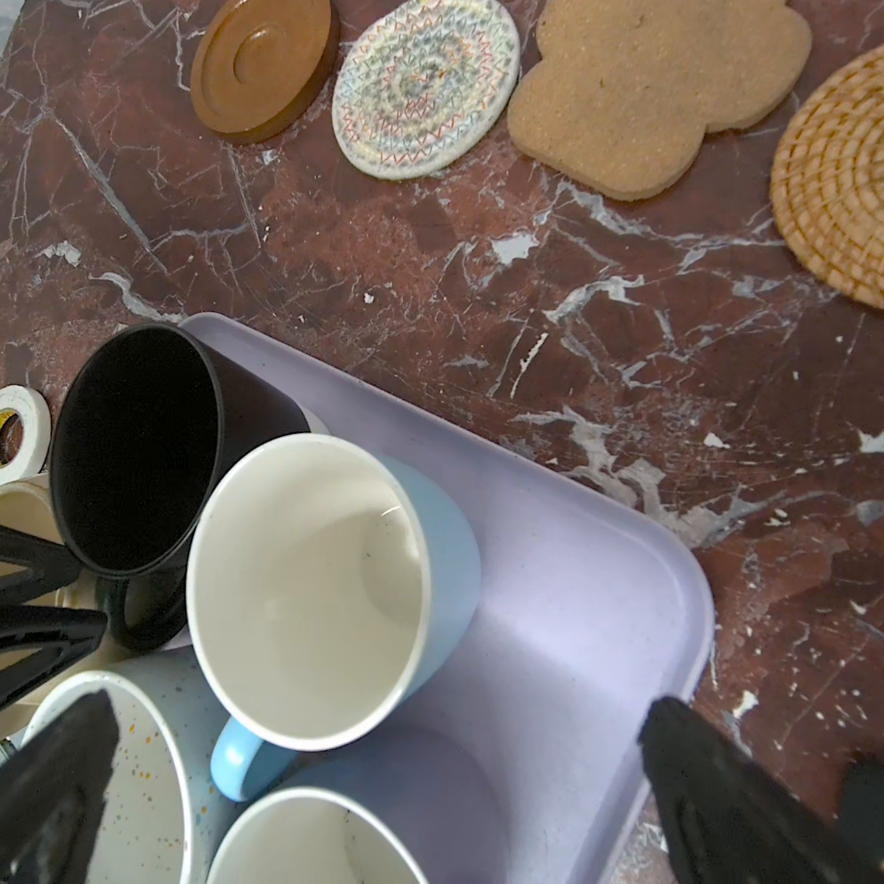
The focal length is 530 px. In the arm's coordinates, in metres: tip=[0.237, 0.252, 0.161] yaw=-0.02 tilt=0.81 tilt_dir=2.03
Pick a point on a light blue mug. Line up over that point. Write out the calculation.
Light blue mug: pixel (335, 551)
Going straight down, the gripper lands at: (519, 619)
Error right in the image ≈ -0.065 m
Error up in the image ≈ 0.027 m
Image right, in the arm's axes = (cos(yaw), sin(yaw)) = (cos(-0.02), sin(-0.02)) = (1.000, -0.020)
Image up, in the arm's axes = (-sin(yaw), cos(yaw)) = (0.020, 1.000)
Move = error right · image right + error up · image up = -0.065 · (1.000, -0.020) + 0.027 · (0.020, 1.000) = (-0.064, 0.028) m
Goal = tip + move = (0.237, 0.252) + (-0.064, 0.028) = (0.173, 0.280) m
Length of the move = √((-0.064)² + 0.028²) = 0.070 m
Already lined up (within 0.02 m)? 0.070 ≥ 0.02, so no
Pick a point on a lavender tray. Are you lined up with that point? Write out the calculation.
Lavender tray: pixel (592, 630)
Going straight down, the gripper lands at: (519, 619)
Error right in the image ≈ 0.029 m
Error up in the image ≈ -0.003 m
Image right, in the arm's axes = (cos(yaw), sin(yaw)) = (cos(-0.02), sin(-0.02)) = (1.000, -0.020)
Image up, in the arm's axes = (-sin(yaw), cos(yaw)) = (0.020, 1.000)
Move = error right · image right + error up · image up = 0.029 · (1.000, -0.020) + (-0.003) · (0.020, 1.000) = (0.029, -0.004) m
Goal = tip + move = (0.237, 0.252) + (0.029, -0.004) = (0.266, 0.248) m
Length of the move = √(0.029² + (-0.004)²) = 0.029 m
Lined up (within 0.02 m)? 0.029 ≥ 0.02, so no
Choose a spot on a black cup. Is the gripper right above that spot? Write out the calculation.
Black cup: pixel (167, 409)
Going straight down, the gripper lands at: (519, 619)
Error right in the image ≈ -0.140 m
Error up in the image ≈ 0.086 m
Image right, in the arm's axes = (cos(yaw), sin(yaw)) = (cos(-0.02), sin(-0.02)) = (1.000, -0.020)
Image up, in the arm's axes = (-sin(yaw), cos(yaw)) = (0.020, 1.000)
Move = error right · image right + error up · image up = -0.140 · (1.000, -0.020) + 0.086 · (0.020, 1.000) = (-0.138, 0.089) m
Goal = tip + move = (0.237, 0.252) + (-0.138, 0.089) = (0.099, 0.341) m
Length of the move = √((-0.138)² + 0.089²) = 0.164 m
Lined up (within 0.02 m)? 0.164 ≥ 0.02, so no
